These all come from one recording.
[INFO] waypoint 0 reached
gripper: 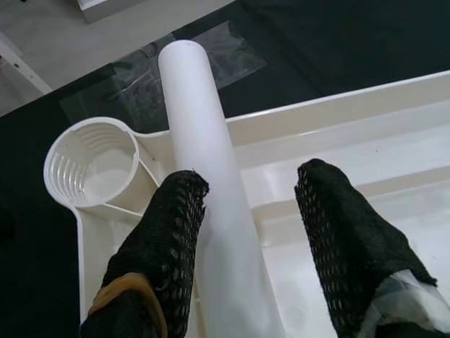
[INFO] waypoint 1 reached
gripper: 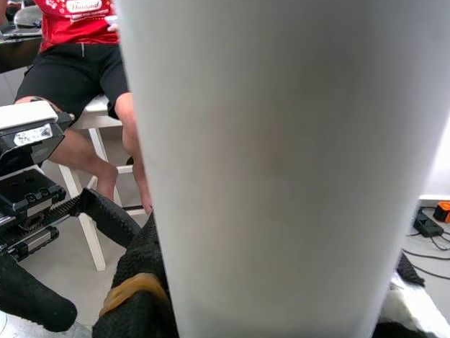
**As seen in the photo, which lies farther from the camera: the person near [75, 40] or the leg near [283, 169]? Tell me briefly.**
The person.

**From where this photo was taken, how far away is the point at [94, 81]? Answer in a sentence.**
Its depth is about 95.2 centimetres.

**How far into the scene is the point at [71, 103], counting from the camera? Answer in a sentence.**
I'd estimate 91.0 centimetres.

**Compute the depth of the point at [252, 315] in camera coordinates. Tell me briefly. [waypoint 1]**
Maybe 6.4 centimetres.

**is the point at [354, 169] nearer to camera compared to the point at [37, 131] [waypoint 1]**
yes

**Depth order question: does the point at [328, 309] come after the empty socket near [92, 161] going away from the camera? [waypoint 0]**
no

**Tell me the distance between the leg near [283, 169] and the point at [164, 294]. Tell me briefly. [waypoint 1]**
4.2 centimetres or so.

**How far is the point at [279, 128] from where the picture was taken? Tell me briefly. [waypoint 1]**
Somewhere near 4.8 centimetres.

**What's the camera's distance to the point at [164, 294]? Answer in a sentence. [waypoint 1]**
The depth is 6.8 centimetres.

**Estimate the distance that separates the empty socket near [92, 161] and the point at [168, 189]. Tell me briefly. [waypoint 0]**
About 13.2 centimetres, straight-line.

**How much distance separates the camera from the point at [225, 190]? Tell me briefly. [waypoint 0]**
About 11.7 centimetres from the camera.

